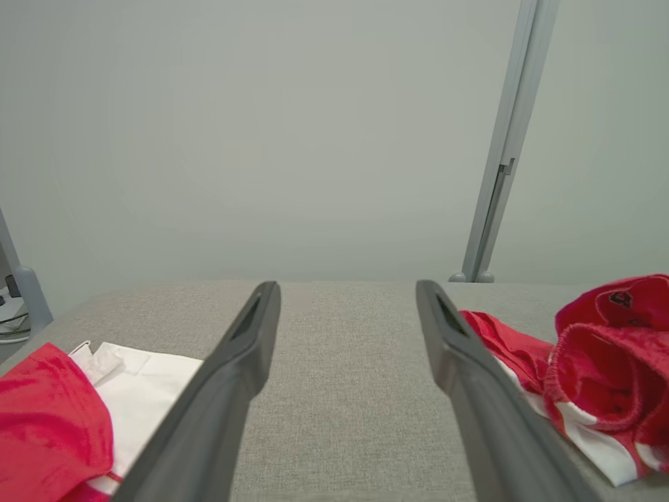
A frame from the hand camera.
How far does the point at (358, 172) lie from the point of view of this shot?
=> Close to 0.684 metres.
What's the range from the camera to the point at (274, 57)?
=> Close to 0.603 metres.
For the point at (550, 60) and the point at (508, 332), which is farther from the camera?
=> the point at (550, 60)
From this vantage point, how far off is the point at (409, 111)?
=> I'd estimate 0.641 metres.
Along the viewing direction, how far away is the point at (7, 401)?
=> 0.237 metres from the camera.
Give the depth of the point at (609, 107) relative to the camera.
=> Somewhere near 0.639 metres.
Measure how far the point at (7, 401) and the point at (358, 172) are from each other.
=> Straight line: 0.586 metres.
